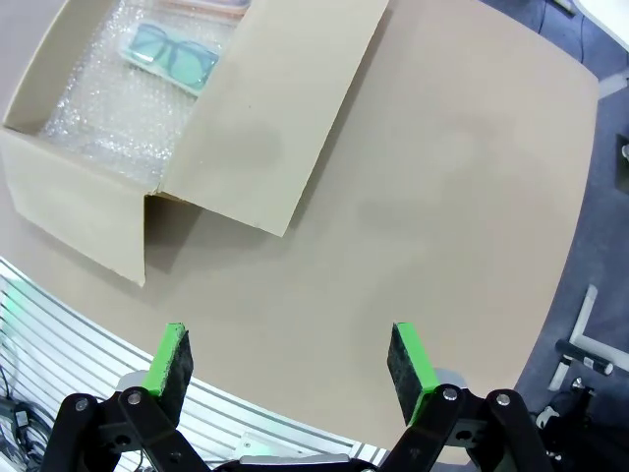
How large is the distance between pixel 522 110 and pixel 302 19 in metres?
0.29

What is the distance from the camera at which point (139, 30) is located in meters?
0.37

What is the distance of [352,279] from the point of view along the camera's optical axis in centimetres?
38.0

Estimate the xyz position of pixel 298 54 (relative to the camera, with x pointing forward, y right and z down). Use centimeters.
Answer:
(31.0, -1.6, -18.1)

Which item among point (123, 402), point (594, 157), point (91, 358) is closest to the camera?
point (123, 402)

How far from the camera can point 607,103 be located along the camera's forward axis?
117.8cm

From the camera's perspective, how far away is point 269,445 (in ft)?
1.77

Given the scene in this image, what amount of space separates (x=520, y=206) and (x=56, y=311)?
30.32 inches

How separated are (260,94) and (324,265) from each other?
187mm

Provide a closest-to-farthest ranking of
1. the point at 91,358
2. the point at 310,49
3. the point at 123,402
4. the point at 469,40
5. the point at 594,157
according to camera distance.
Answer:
the point at 123,402, the point at 310,49, the point at 469,40, the point at 91,358, the point at 594,157

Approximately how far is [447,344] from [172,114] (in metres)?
0.42

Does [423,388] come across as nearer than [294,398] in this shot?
Yes

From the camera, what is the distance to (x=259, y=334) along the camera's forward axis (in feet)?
1.26

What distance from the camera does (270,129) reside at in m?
0.32

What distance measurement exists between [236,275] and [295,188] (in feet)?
0.39

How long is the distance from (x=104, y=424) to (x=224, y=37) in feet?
1.38

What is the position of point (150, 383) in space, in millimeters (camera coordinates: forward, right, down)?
(98, -51, 44)

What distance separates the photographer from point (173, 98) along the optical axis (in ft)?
1.23

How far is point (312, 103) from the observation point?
1.081 feet

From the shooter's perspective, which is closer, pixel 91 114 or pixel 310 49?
pixel 310 49

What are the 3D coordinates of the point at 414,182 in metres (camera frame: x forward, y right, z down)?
(0.377, 0.108, -0.066)

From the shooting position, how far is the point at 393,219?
37.8 cm

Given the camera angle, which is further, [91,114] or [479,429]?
[91,114]
